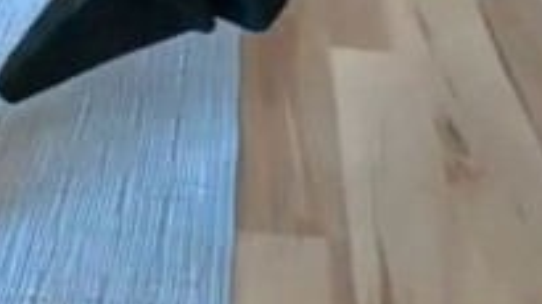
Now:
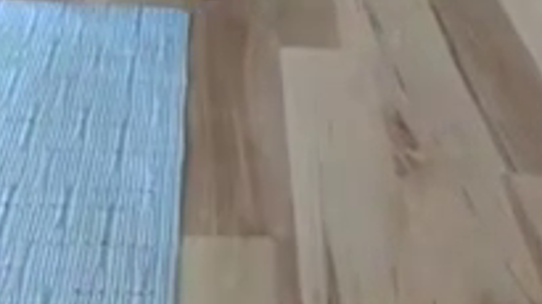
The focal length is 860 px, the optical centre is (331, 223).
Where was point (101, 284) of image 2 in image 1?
[158, 273]
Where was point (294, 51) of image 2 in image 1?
[345, 52]
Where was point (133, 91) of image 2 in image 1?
[187, 84]
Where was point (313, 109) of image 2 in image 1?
[365, 110]
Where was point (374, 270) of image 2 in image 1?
[426, 274]
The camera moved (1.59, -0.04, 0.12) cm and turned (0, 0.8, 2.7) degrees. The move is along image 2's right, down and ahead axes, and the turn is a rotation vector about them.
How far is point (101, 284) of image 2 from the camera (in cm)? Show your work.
Same point in image 1: (158, 273)
Lens distortion: small
Without the rotation = (158, 273) rotated by (0, -0.8, -2.7) degrees = (148, 282)
Shift in x = 148 − 101 = 47 px
Pixels from centre = 148 − 331 = -183 px
Depth = (focal length × move right − pixels from centre × move ahead) ÷ shift = (860 × 1.59 − (-183) × 0.12) ÷ 47 = (1367.4 − (-21.96)) ÷ 47 = 1389.36 ÷ 47 = 29.6 cm
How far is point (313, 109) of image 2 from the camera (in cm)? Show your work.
Same point in image 1: (365, 110)
Lens distortion: small
Without the rotation = (365, 110) rotated by (0, -0.8, -2.7) degrees = (348, 109)
Shift in x = 348 − 313 = 35 px
Pixels from centre = 348 − 331 = 17 px
Depth = (focal length × move right − pixels from centre × move ahead) ÷ shift = (860 × 1.59 − 17 × 0.12) ÷ 35 = (1367.4 − 2.04) ÷ 35 = 1365.36 ÷ 35 = 39.0 cm
